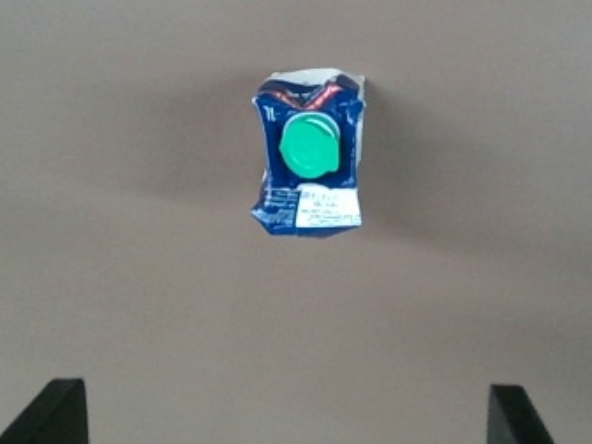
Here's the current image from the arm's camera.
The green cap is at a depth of 0.35 metres.
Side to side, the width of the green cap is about 0.03 metres.
